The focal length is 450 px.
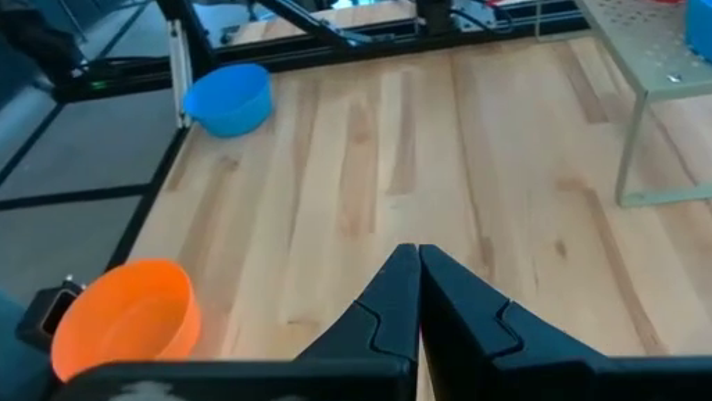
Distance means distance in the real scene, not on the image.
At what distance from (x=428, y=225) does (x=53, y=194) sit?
7.273 feet

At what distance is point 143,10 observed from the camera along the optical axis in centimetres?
338.8

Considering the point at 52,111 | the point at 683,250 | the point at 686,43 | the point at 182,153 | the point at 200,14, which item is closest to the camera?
the point at 686,43

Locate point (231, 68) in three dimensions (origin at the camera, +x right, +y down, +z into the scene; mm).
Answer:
(-175, -186, 643)

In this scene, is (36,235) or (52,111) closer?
(36,235)

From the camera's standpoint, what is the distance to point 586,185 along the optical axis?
43.8 cm

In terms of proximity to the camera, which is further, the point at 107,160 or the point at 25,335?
the point at 107,160

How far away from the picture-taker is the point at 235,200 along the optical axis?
532 millimetres

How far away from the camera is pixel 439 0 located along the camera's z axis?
61.5cm

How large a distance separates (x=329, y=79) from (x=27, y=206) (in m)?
2.06

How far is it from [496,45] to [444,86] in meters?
0.12

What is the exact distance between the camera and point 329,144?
565 millimetres

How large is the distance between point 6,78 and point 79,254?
5.500 feet

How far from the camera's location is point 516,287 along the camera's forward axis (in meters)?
0.38

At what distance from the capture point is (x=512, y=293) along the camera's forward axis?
380mm

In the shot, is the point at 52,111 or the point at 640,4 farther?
the point at 52,111

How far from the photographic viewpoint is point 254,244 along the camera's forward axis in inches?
18.94

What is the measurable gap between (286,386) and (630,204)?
0.46m

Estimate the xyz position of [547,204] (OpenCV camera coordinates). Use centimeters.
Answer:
(18.9, 0.4, 43.3)

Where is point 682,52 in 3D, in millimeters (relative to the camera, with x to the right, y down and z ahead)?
(257, -117, 334)

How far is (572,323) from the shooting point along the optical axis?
0.35 meters

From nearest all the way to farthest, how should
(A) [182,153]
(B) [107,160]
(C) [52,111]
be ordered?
(A) [182,153], (B) [107,160], (C) [52,111]

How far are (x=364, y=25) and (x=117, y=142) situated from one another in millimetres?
1972
